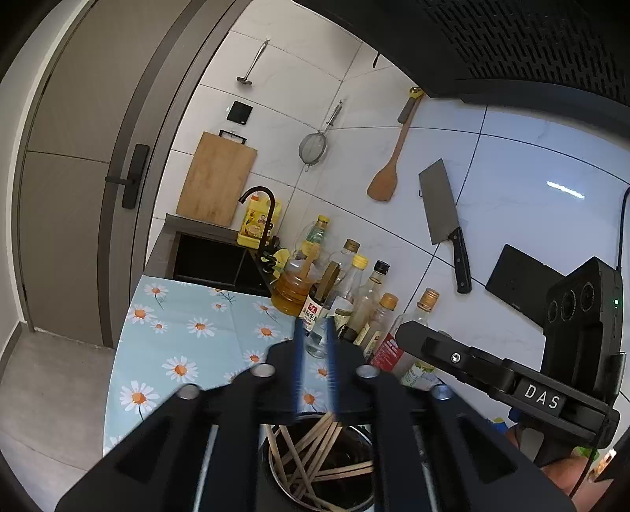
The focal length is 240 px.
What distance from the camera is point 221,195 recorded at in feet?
3.121

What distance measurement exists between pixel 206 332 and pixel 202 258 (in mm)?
590

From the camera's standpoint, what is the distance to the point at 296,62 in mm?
817

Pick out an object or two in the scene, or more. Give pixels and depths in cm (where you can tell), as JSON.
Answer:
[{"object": "daisy tablecloth", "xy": [197, 327], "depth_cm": 44.9}, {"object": "cleaver", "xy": [445, 213], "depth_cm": 43.8}, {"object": "black sink", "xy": [213, 260], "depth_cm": 98.0}, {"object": "dark metal utensil cup", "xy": [366, 496]}]

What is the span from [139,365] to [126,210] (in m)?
0.844

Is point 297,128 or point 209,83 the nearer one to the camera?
point 209,83

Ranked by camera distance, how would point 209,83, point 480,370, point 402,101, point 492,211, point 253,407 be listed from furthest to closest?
point 209,83
point 402,101
point 492,211
point 480,370
point 253,407

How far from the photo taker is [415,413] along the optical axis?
62 millimetres

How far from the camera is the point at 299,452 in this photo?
0.571 ft

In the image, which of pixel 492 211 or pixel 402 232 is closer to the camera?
pixel 492 211

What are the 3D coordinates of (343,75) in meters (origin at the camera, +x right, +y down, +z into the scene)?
(0.134, -0.925, 0.926)

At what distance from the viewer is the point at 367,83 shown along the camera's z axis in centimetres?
76.6

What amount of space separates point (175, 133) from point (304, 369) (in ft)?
3.206

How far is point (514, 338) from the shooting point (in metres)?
0.289

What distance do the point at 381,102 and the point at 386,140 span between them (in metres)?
0.188

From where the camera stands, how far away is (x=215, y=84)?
735mm

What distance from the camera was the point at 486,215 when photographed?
0.371 metres

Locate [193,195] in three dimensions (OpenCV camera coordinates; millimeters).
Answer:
(-511, -282, 894)
